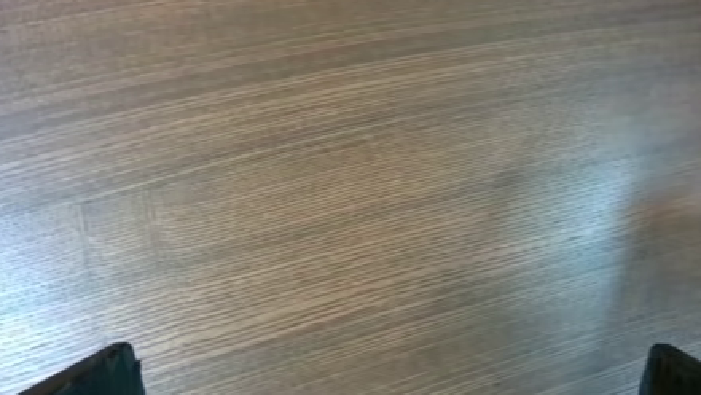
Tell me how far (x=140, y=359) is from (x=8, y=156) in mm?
134

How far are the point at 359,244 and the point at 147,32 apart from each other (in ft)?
0.60

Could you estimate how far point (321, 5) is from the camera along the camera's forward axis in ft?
1.11

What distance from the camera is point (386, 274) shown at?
0.32m

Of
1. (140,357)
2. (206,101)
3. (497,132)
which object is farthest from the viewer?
(497,132)

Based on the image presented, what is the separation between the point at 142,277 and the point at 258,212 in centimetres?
7.3

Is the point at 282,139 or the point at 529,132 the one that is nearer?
the point at 282,139

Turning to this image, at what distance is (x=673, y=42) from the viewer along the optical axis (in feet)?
1.23

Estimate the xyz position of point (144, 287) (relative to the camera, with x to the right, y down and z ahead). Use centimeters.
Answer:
(-11.4, 5.0, 30.0)

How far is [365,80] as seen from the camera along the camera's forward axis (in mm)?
336

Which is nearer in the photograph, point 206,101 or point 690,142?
point 206,101

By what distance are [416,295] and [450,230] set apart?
4.7 centimetres

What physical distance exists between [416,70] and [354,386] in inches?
7.99

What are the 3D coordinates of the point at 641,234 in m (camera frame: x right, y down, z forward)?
(0.204, 0.026, 0.345)

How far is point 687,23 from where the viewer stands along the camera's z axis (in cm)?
37.8

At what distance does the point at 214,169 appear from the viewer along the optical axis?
0.32 m

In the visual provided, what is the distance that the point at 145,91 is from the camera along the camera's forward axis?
0.32 metres

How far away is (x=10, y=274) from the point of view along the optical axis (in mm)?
293

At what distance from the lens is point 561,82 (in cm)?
35.5

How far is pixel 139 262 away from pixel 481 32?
264 millimetres

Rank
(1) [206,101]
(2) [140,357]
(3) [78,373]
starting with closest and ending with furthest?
(3) [78,373]
(2) [140,357]
(1) [206,101]

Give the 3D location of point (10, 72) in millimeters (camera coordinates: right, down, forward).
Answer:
(-193, -72, 309)

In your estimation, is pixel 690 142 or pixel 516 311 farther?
pixel 690 142
